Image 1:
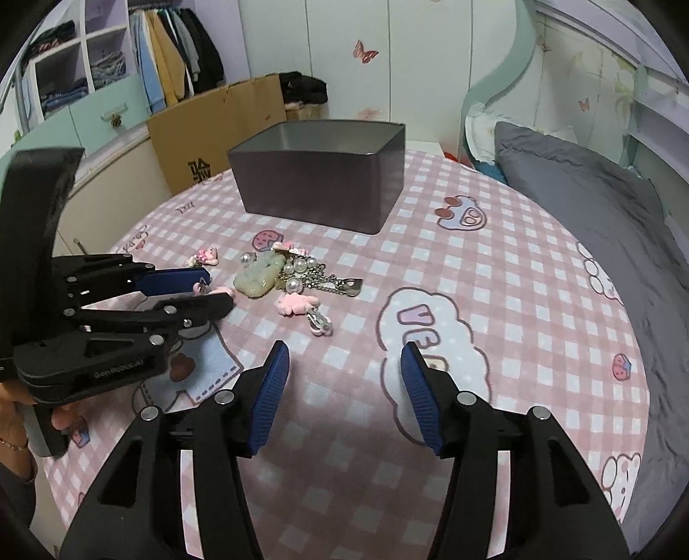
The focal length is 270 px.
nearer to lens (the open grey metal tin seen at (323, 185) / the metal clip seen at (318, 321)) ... metal clip
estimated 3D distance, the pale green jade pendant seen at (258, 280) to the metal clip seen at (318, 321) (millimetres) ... 58
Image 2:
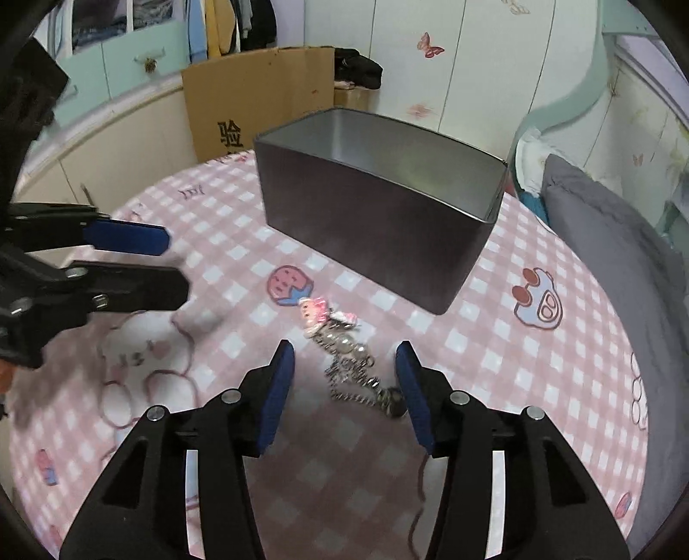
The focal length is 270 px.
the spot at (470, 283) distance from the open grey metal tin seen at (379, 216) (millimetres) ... 82
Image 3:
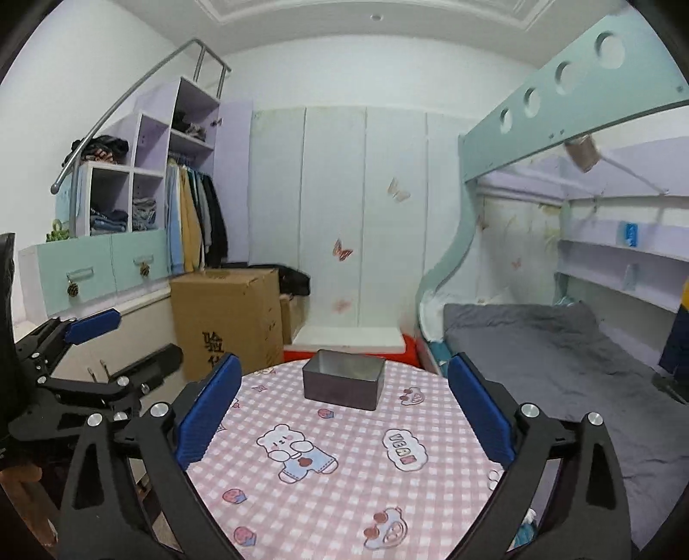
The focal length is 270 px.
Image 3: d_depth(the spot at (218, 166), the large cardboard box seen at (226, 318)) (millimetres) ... 479
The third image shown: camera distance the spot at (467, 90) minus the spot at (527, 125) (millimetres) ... 699
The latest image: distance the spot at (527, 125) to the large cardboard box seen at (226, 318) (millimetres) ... 1414
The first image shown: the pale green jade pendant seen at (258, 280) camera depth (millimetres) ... 176
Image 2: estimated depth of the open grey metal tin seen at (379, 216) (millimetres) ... 123
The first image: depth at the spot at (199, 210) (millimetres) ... 266
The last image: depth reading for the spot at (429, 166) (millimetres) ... 1501
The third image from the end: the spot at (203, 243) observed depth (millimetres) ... 223
